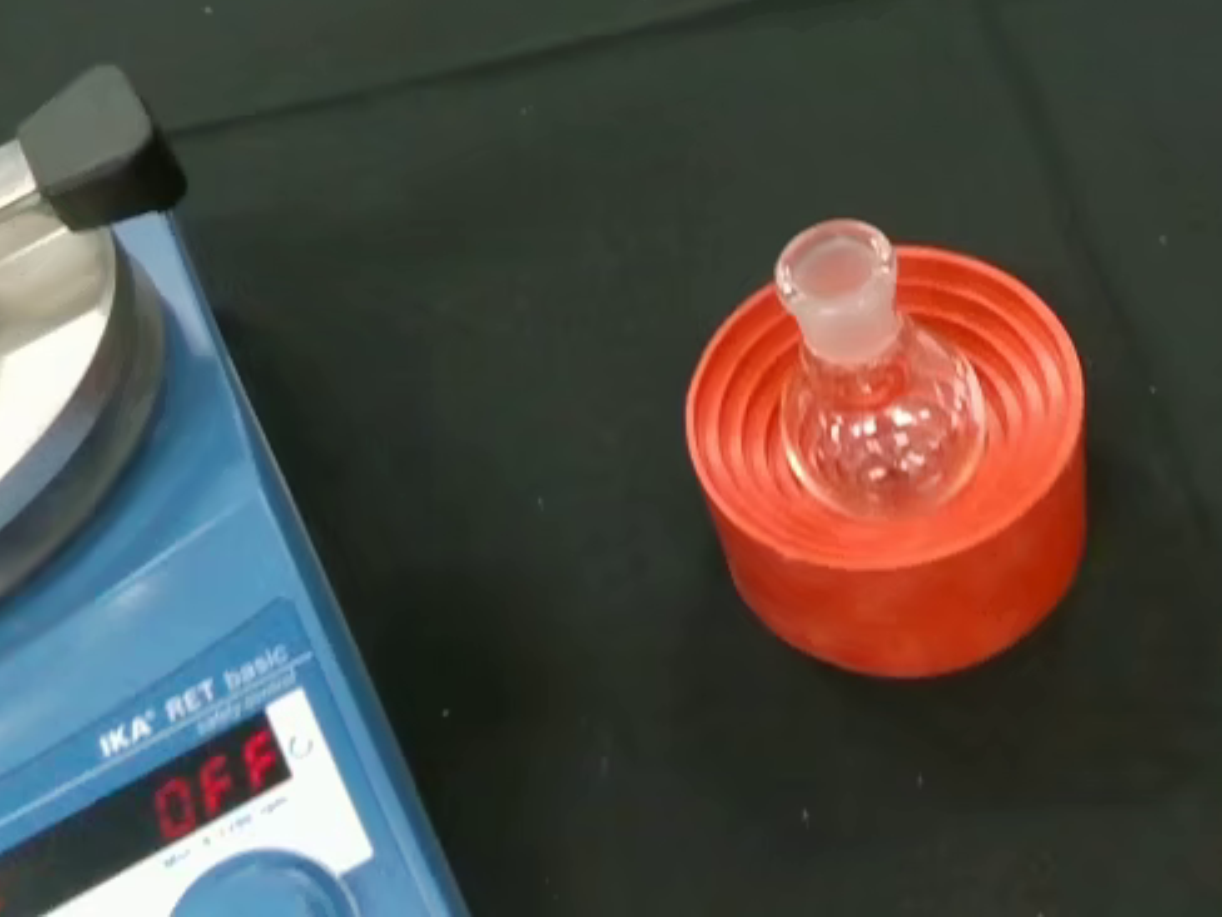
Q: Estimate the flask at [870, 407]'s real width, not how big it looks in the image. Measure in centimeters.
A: 4.2 cm
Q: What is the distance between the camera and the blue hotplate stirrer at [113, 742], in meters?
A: 0.332 m
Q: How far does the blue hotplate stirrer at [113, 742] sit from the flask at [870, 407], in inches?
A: 7.1 in
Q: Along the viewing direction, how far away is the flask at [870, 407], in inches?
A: 13.7 in
